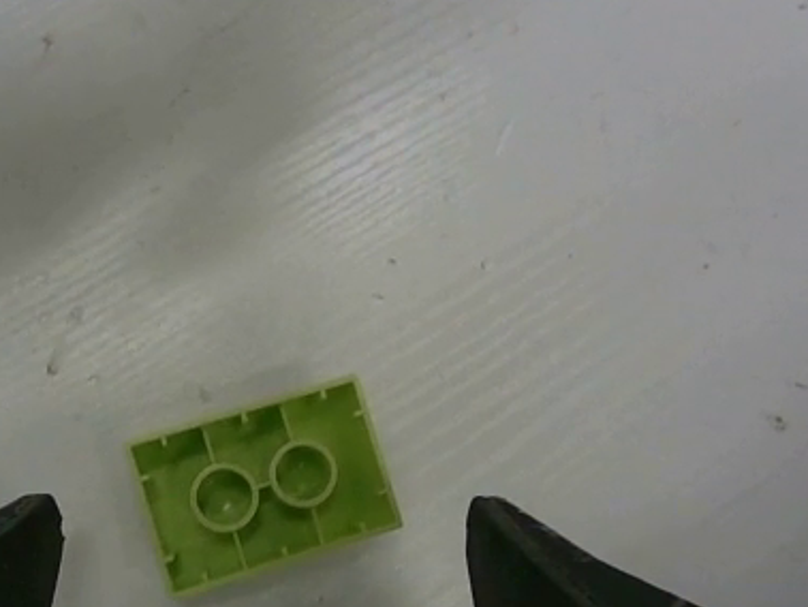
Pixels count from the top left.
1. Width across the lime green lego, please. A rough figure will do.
~33 millimeters
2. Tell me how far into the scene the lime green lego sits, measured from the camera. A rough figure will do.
~180 millimeters
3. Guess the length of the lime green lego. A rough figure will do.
~51 millimeters
